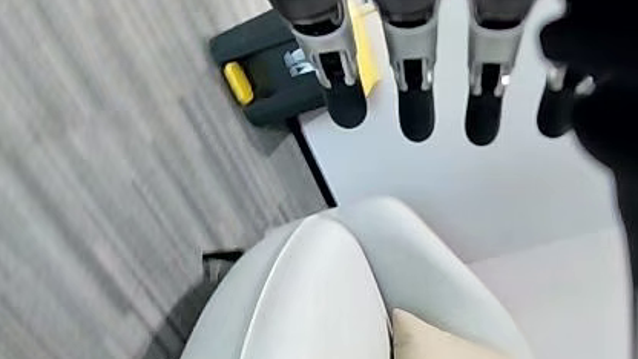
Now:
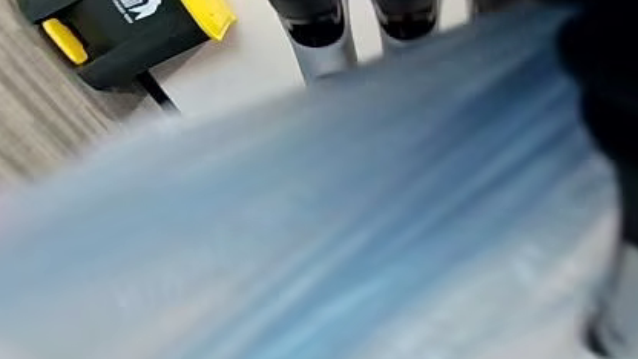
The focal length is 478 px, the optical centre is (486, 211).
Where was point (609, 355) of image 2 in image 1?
on the gripper
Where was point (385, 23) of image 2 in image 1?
on the gripper
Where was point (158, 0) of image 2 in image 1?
hidden
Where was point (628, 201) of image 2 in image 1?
on the gripper
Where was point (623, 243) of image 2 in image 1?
on the gripper
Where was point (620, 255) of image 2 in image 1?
on the gripper
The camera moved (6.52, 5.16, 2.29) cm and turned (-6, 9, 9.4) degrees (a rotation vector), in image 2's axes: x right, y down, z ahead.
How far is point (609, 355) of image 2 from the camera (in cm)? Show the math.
Same point in image 1: it moves with the camera, so can't triangulate
Depth by eye: about 7.7 cm
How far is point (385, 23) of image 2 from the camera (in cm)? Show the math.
Same point in image 1: it moves with the camera, so can't triangulate
Depth by eye: about 11.1 cm
